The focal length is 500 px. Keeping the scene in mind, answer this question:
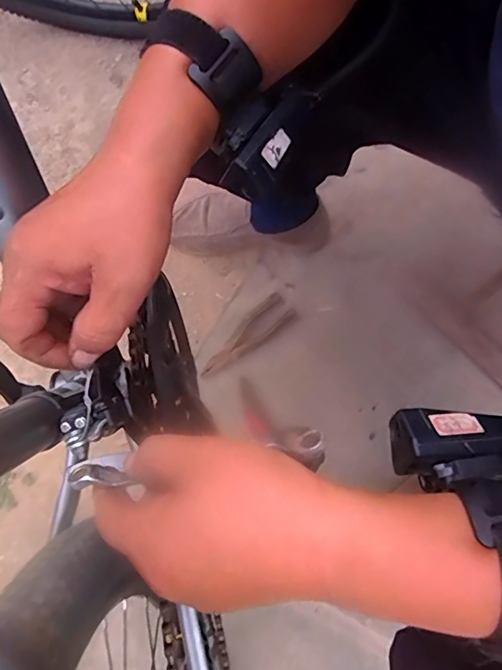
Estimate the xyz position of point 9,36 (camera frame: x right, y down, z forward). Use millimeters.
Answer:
(-410, -506, 852)

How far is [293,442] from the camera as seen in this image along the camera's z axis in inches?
10.74

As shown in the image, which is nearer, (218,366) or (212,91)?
(212,91)

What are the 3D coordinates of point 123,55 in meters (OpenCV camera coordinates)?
(-0.217, -0.473, 0.850)

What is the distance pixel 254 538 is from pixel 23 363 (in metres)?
0.620

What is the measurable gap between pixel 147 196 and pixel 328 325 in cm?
52.7

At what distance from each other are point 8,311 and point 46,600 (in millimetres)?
148

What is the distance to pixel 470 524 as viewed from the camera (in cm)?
20.6

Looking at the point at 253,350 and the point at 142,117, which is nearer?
the point at 142,117

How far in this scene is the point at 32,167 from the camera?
0.326m

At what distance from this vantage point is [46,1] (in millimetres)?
804

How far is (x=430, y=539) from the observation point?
0.198 m

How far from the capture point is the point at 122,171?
262 mm

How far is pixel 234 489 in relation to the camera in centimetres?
22.2

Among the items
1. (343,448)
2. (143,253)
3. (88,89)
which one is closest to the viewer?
(143,253)

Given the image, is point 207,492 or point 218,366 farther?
point 218,366

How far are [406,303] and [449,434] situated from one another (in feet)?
1.725

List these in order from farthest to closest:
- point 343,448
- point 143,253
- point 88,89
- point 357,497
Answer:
point 88,89
point 343,448
point 143,253
point 357,497

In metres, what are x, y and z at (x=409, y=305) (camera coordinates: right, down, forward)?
(0.237, -0.044, 0.748)

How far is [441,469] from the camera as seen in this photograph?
24.7 centimetres

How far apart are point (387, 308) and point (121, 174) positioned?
56.4cm

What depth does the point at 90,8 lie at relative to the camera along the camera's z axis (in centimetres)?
81.3

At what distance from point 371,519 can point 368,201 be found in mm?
655
